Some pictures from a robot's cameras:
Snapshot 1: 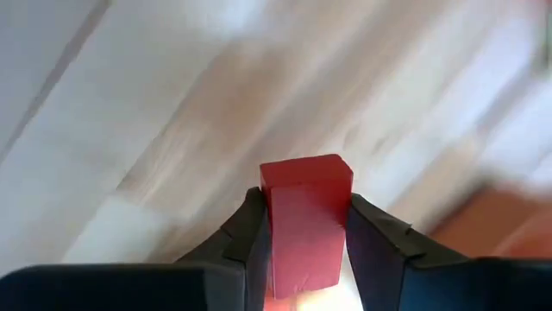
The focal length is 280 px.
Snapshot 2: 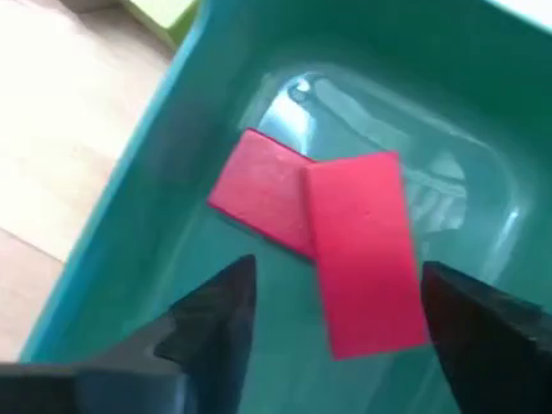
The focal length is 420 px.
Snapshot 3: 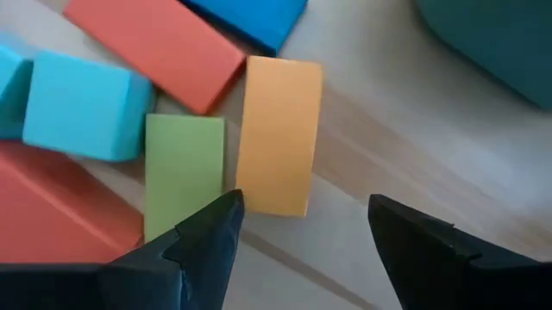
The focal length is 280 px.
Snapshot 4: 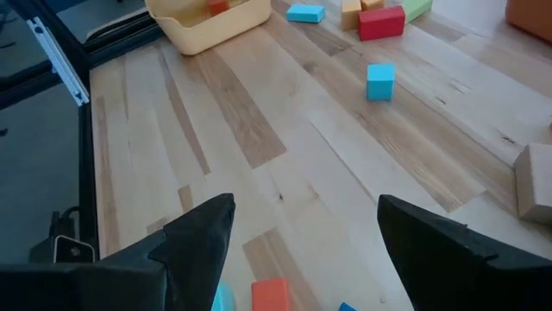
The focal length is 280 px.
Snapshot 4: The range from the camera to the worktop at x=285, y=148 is 33 cm.
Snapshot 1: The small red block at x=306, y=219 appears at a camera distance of 10 cm.
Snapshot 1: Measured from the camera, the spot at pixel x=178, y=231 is 16 cm away.
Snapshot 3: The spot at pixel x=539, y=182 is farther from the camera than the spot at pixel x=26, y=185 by 5 cm.
